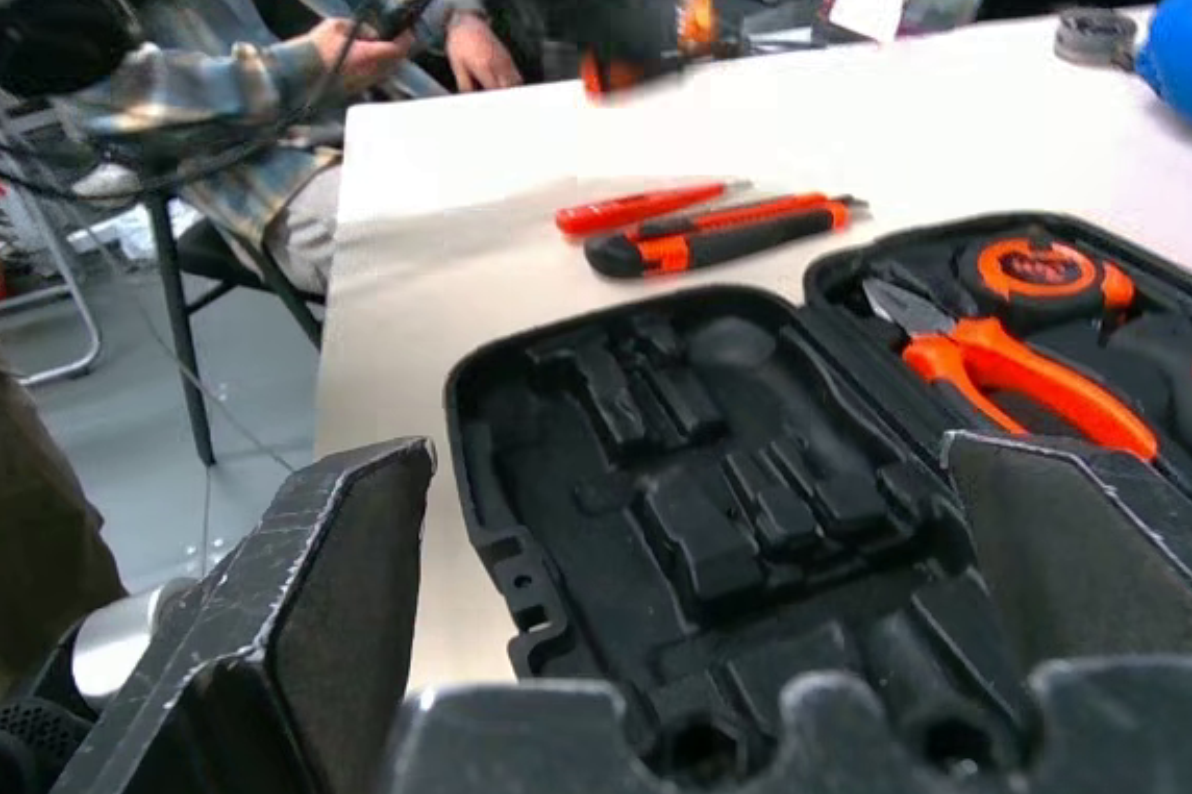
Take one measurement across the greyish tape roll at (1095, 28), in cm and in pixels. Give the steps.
True size ≈ 4.0 cm
Endpoints: (1094, 65), (1097, 9)
Apparent size = √((1097 - 1094)² + (65 - 9)²) = 56 px
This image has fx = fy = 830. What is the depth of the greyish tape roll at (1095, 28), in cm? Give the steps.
Distance from the camera = focal length · true size / apparent size = 830 · 4.0 / 56 = 59.3 cm
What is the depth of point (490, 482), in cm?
26.9
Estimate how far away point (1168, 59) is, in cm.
46.5
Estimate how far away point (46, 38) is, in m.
0.34
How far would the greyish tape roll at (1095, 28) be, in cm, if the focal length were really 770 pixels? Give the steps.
Distance from the camera = focal length · true size / apparent size = 770 · 4.0 / 56 = 55.0 cm
